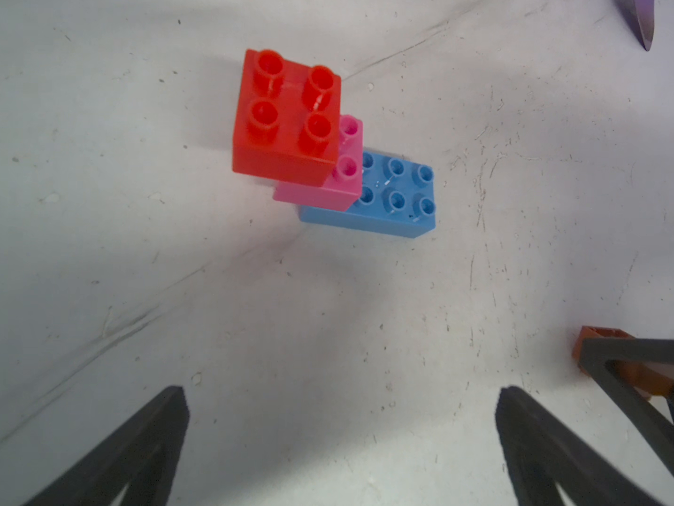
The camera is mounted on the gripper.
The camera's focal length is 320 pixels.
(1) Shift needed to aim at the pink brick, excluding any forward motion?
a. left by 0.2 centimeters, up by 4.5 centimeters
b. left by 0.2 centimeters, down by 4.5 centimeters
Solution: a
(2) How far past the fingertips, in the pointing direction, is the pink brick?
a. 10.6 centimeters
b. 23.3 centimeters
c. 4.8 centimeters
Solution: c
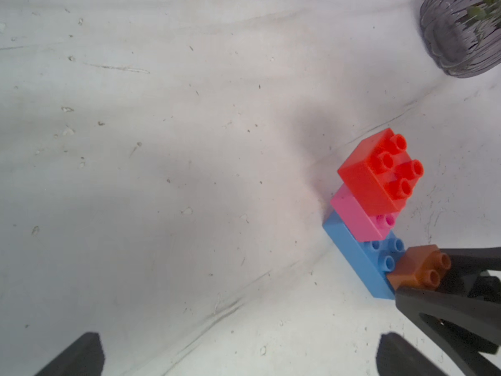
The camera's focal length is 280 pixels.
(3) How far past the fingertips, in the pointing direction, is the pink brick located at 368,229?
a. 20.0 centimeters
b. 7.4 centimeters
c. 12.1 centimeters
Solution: b
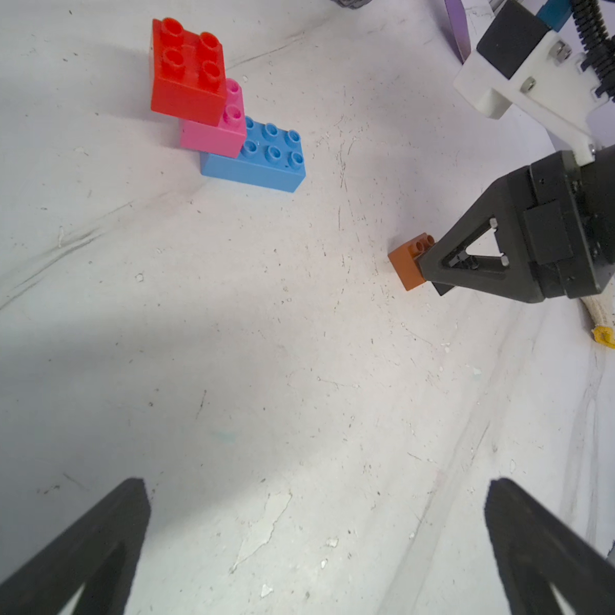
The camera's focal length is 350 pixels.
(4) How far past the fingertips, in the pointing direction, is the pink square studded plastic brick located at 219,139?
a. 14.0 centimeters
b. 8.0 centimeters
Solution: a
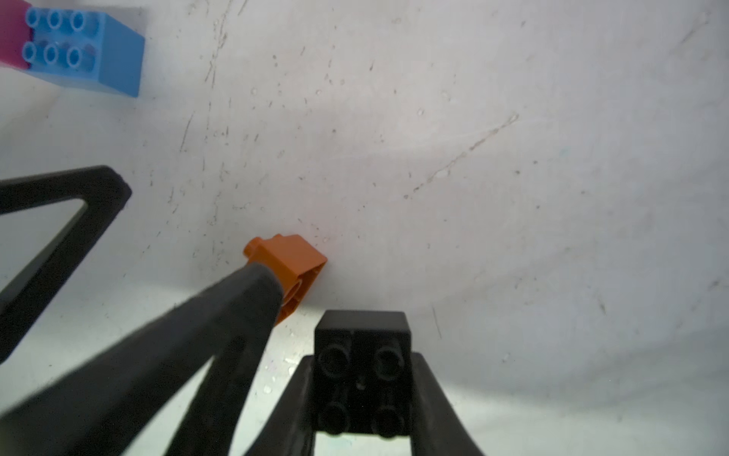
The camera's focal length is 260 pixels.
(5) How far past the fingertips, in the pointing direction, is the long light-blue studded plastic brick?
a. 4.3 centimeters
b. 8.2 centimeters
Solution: b
